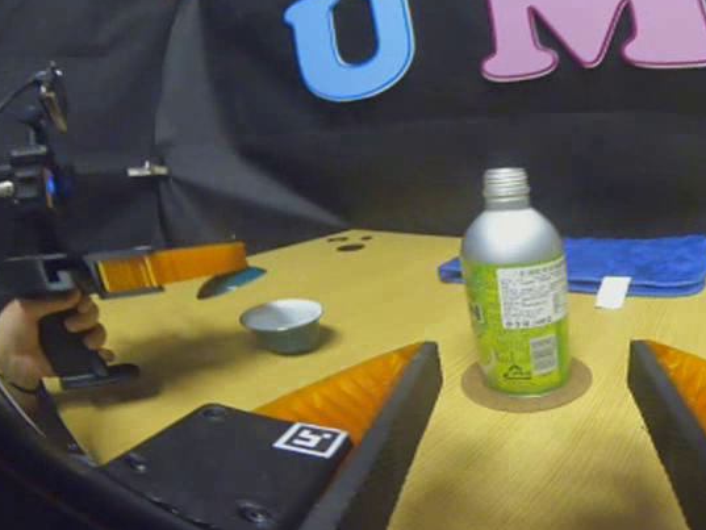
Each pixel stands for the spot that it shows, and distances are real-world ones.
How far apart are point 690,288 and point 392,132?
57.8cm

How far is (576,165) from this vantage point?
0.50 m

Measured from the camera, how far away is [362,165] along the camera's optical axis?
794 mm

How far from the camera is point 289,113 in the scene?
838mm

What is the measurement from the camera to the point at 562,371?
9.71 inches

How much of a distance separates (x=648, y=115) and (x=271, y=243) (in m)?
0.86

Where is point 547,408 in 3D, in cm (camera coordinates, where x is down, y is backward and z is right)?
(11.7, -23.6, 12.2)

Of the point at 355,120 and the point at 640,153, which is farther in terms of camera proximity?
the point at 355,120

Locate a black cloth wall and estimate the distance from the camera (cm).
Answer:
[609, 147], 44.9 cm

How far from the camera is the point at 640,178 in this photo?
1.436ft

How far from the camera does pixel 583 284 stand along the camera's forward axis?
413 millimetres

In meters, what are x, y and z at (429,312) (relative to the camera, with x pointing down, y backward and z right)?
(0.061, -0.451, 0.086)

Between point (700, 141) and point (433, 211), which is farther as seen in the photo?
point (433, 211)

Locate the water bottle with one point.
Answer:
[513, 297]

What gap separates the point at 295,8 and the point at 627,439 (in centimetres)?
96.6

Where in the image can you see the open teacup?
(280, 325)

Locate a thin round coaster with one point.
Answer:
(538,401)

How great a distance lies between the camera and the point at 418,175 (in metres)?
0.71

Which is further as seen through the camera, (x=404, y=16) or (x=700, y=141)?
(x=404, y=16)

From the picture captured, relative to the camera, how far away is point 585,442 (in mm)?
192

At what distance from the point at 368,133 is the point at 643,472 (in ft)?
2.43
